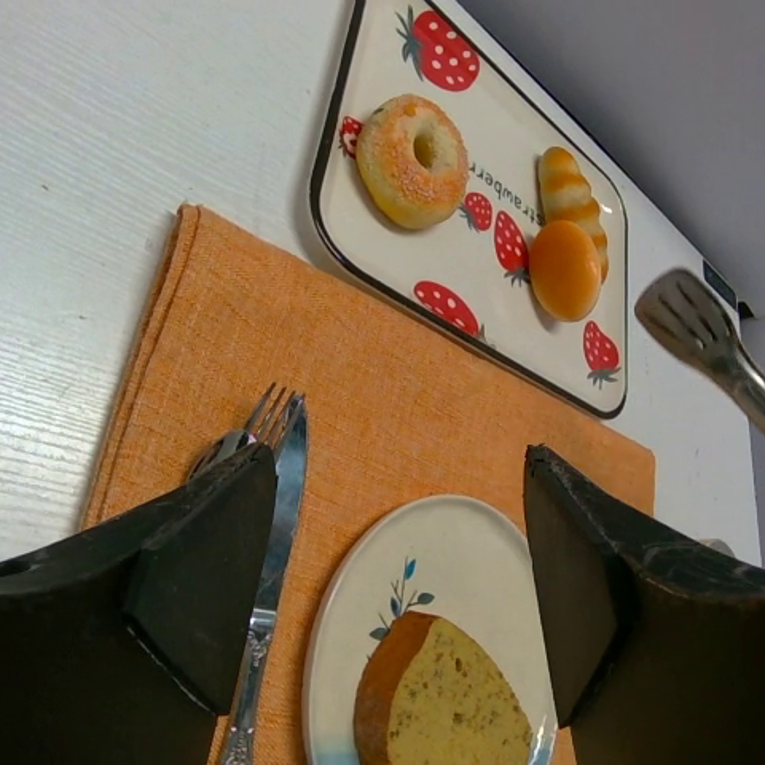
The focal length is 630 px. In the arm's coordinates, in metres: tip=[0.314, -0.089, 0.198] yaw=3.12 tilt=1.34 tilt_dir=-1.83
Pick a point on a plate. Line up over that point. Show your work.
Plate: pixel (443, 557)
Where the gripper would land: (118, 526)
Error right in the image ≈ 0.191 m
Error up in the image ≈ 0.000 m
Image right, in the arm's axes = (cos(yaw), sin(yaw)) = (cos(3.12), sin(3.12)) = (-1.000, 0.022)
Image up, in the arm's axes = (-sin(yaw), cos(yaw)) = (-0.022, -1.000)
Move = error right * image right + error up * image up = 0.191 * (-1.000, 0.022) + 0.000 * (-0.022, -1.000) = (-0.191, 0.004) m
New position = tip + move = (0.314, -0.089) + (-0.191, 0.004) = (0.123, -0.085) m
Distance to move = sqrt((-0.191)^2 + 0.004^2) = 0.191 m
Lined up before the move (within 0.02 m)? 0.191 >= 0.02, so no
